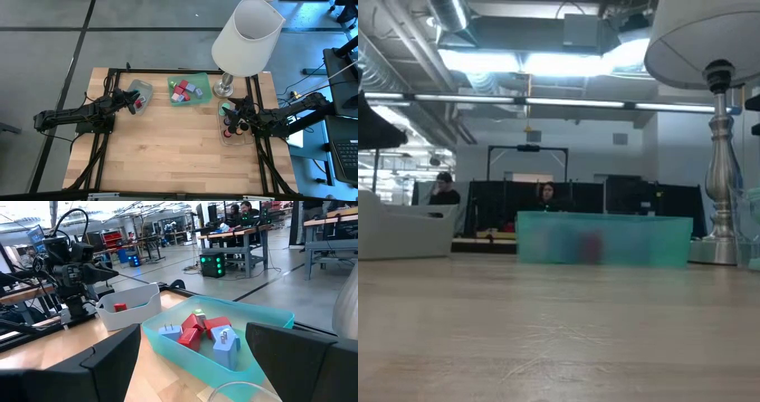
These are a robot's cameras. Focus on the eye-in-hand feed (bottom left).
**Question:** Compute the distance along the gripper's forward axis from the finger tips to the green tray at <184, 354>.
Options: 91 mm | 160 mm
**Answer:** 160 mm

